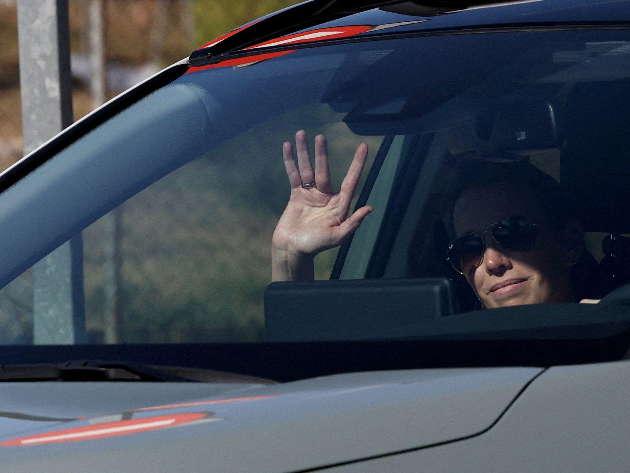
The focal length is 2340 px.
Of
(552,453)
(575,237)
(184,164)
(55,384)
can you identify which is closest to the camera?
(552,453)

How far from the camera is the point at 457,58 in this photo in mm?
4007

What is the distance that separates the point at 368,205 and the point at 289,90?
0.76 m

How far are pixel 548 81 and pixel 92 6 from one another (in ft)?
17.9

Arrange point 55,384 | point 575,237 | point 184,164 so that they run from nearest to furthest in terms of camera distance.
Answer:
point 55,384 < point 575,237 < point 184,164

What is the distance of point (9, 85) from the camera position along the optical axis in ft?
135

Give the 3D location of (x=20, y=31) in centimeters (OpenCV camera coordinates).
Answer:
(-87, -61, 697)

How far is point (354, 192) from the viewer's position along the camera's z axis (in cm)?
481

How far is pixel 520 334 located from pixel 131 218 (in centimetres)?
143

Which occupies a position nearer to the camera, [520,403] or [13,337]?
[520,403]

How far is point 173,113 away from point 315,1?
55cm

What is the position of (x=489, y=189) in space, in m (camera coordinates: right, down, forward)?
(0.30, -0.08, 4.03)

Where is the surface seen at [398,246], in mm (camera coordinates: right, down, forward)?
(174, 20, 4869)

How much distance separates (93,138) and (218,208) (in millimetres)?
447

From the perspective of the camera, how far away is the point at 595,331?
9.88ft

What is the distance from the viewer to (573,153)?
3750 mm

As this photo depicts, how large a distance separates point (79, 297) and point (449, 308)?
664 millimetres

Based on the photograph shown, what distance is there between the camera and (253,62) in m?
4.40

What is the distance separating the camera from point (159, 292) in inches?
171

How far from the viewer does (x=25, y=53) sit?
6939 mm

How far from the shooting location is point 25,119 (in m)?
6.92

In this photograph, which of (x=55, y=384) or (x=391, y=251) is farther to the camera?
(x=391, y=251)

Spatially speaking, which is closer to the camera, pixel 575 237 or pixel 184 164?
pixel 575 237
